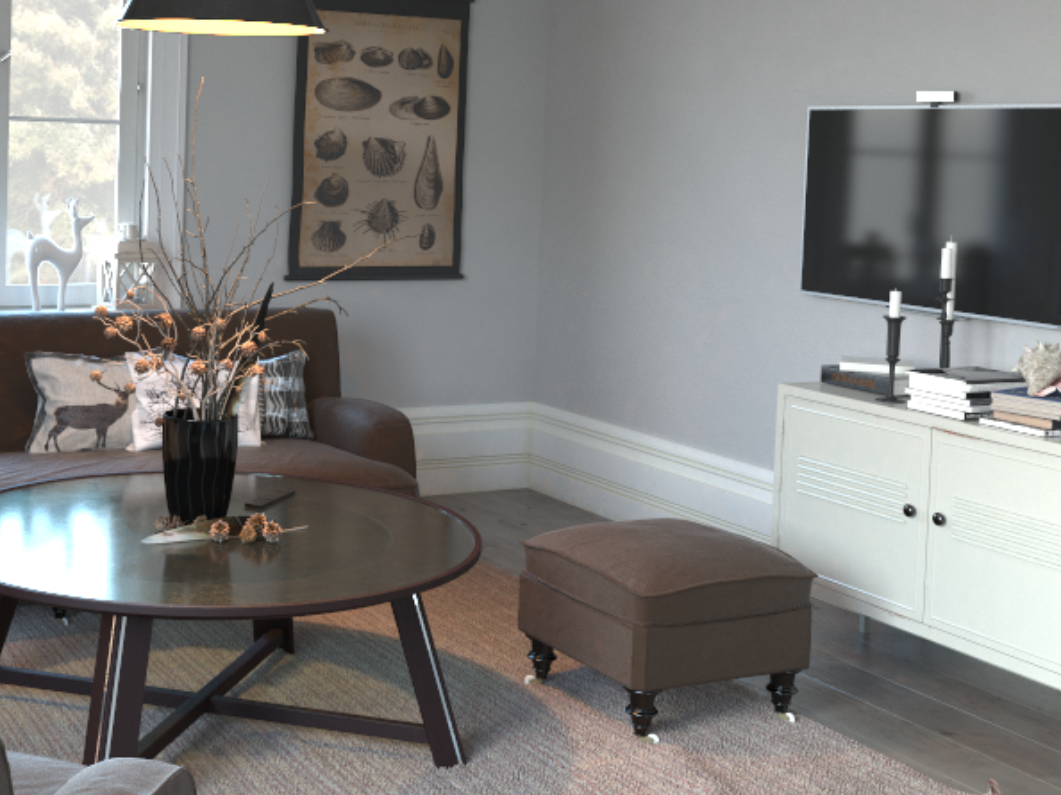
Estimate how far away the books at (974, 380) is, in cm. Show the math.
Edge pixels: (908, 381), (1024, 381)
Real span ≈ 30.2 cm
Span in the image = 1024 − 908 = 116 px
Focal length ≈ 1580 px
Depth = focal length × real span ÷ span in the image = 1580 × 30.2 ÷ 116 = 411.3 cm
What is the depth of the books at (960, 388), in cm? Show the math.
Edge pixels: (909, 380), (1025, 387)
Real span ≈ 30.2 cm
Span in the image = √((1025 − 909)² + (387 − 380)²) = 116 px
Depth = focal length × real span ÷ span in the image = 1580 × 30.2 ÷ 116 = 411.3 cm
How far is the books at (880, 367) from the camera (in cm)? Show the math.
Edge pixels: (837, 364), (913, 369)
Real span ≈ 21.8 cm
Span in the image = √((913 − 837)² + (369 − 364)²) = 76 px
Depth = focal length × real span ÷ span in the image = 1580 × 21.8 ÷ 76 = 453.2 cm
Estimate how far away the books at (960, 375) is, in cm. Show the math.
Edge pixels: (909, 375), (1022, 376)
Real span ≈ 29.5 cm
Span in the image = √((1022 − 909)² + (376 − 375)²) = 113 px
Depth = focal length × real span ÷ span in the image = 1580 × 29.5 ÷ 113 = 412.5 cm
